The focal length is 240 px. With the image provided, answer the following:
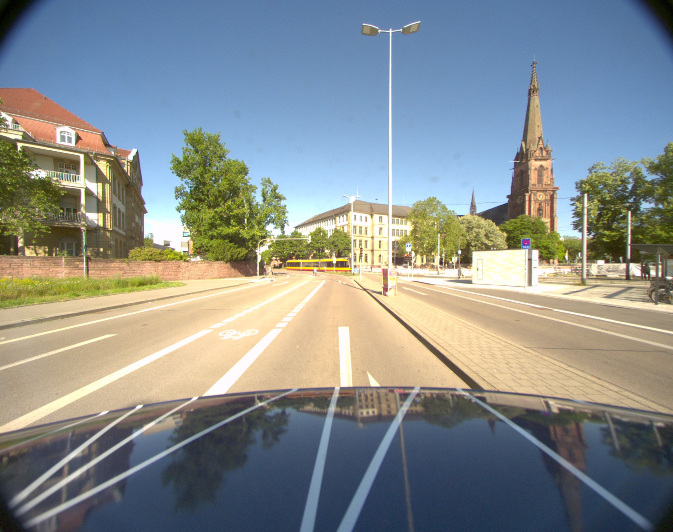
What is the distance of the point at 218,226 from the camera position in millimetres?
32398

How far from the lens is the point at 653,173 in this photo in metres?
38.8

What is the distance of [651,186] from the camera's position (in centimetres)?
3558

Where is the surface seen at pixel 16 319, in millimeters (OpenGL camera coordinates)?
(-10503, -1675, -7729)

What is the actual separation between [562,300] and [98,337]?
17.9 meters

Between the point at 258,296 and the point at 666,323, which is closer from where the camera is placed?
the point at 666,323

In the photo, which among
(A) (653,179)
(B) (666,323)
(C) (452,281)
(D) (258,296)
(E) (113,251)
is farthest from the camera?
(A) (653,179)

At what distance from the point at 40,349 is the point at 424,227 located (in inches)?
2584

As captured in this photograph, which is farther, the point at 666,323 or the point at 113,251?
the point at 113,251

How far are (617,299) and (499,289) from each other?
5236 mm

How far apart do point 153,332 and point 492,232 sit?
76.7 metres

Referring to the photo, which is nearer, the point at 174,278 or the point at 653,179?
the point at 174,278

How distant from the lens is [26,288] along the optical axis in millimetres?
11315

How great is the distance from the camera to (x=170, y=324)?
740 centimetres

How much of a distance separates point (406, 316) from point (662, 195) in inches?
2426

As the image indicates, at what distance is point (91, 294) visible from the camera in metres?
12.3

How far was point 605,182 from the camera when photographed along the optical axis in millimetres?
41114

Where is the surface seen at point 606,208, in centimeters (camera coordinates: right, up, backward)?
(4671, 1051, -4108)

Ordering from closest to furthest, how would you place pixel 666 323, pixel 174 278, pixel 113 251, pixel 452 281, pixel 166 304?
pixel 666 323, pixel 166 304, pixel 452 281, pixel 174 278, pixel 113 251

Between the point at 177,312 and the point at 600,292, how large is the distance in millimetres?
23635

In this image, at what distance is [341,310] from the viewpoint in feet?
29.4

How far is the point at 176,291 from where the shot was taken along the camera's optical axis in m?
16.3

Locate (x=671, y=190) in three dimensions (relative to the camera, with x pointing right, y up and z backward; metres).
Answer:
(47.59, 11.09, -33.70)
